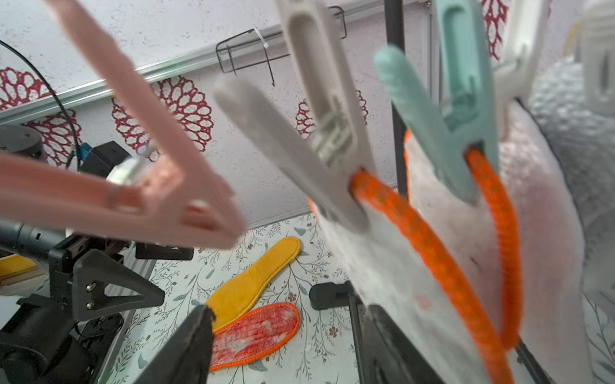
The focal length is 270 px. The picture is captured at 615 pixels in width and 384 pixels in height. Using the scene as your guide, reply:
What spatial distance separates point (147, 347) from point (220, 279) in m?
0.154

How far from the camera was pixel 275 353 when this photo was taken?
41.9cm

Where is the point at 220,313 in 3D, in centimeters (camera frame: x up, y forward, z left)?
(-19.6, 48.1, 15.3)

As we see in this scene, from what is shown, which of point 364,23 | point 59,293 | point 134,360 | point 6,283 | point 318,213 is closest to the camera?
point 318,213

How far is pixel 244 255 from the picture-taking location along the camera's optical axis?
1.930 ft

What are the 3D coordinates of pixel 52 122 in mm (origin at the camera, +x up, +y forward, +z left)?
(137, 525, 544)

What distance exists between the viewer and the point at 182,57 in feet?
1.564

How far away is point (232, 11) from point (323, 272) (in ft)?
1.601

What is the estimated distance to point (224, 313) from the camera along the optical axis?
479mm

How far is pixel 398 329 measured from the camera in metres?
0.080

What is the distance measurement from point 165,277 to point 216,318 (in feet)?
0.708

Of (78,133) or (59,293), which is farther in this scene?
(78,133)

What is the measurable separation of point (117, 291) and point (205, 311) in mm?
230

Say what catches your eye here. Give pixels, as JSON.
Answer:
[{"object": "grey clothespin", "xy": [322, 118]}, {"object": "orange-edged insole", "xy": [385, 265]}, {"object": "pink clothespin", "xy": [138, 198]}]

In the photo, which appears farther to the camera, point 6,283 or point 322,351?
point 6,283

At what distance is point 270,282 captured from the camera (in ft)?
1.704

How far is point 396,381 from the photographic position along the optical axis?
7.0cm

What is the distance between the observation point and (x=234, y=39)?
0.485 metres
